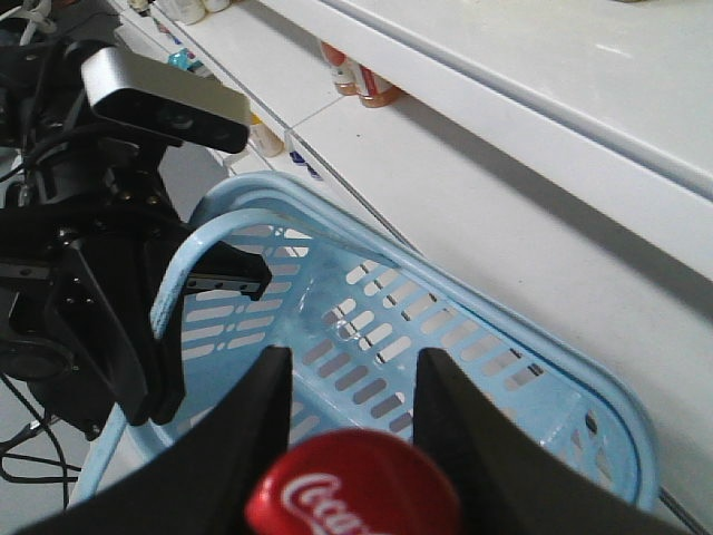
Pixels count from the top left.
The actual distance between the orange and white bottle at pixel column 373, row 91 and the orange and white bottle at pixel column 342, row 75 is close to 2.3 inches.
